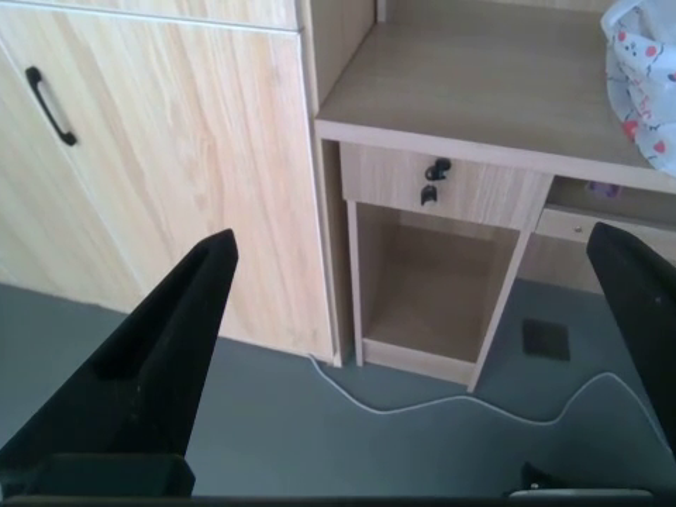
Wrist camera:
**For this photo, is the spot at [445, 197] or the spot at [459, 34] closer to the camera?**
the spot at [445, 197]

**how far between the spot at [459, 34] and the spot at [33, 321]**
roughly 1182 millimetres

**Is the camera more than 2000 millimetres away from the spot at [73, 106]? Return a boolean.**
false

